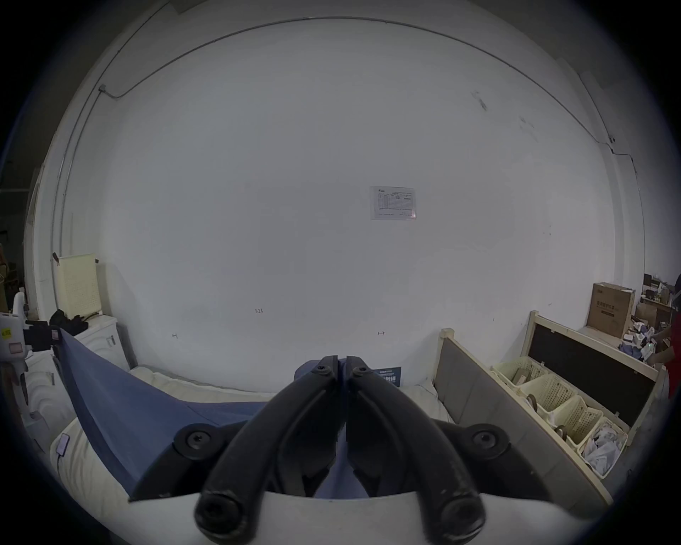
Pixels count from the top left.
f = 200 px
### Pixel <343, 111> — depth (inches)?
32.4

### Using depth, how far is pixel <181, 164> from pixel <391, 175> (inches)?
46.0

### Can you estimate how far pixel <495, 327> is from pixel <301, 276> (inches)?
46.8

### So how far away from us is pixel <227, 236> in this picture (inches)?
34.6

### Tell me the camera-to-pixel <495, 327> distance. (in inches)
38.8

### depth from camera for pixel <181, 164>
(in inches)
31.8

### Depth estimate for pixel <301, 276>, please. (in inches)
36.2

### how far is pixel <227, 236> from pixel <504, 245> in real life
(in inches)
59.8

